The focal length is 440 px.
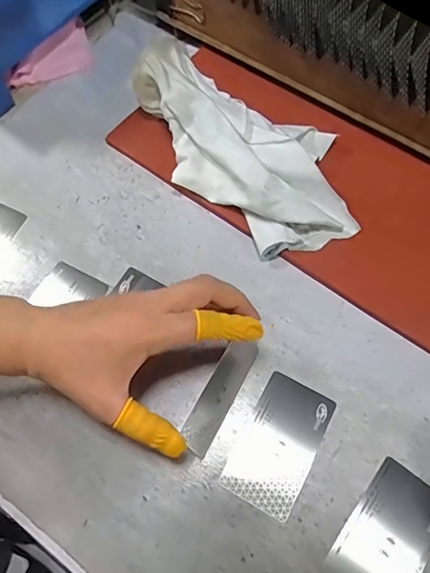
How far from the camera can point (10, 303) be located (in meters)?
0.264

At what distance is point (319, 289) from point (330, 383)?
0.074 m

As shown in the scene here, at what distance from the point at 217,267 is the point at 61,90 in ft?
0.834

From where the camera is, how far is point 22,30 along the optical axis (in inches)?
15.73

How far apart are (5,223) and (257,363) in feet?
0.818

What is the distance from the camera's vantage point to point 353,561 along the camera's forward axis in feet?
0.898

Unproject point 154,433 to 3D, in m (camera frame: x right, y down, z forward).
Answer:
(-0.034, 0.083, 0.248)

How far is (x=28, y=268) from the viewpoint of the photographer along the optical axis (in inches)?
14.23

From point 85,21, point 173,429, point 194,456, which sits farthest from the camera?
point 85,21

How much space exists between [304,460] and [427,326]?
0.533 feet

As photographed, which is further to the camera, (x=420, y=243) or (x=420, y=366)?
(x=420, y=243)

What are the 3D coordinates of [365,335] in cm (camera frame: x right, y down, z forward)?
(11.4, 3.7, 33.3)

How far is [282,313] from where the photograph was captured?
0.343 meters

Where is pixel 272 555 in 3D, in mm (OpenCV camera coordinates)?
(37, 171, 277)

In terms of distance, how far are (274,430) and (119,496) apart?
114mm

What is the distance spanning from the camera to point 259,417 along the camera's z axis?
31.1 centimetres

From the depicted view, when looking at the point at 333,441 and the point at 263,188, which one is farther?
the point at 263,188

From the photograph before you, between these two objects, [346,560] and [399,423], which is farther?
[399,423]

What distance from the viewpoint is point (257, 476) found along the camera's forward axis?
29.6cm

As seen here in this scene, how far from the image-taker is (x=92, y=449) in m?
0.303

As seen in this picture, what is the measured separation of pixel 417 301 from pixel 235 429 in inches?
7.90

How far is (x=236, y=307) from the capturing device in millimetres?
284

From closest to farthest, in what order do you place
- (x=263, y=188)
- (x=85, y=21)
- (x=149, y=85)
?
(x=263, y=188) → (x=149, y=85) → (x=85, y=21)
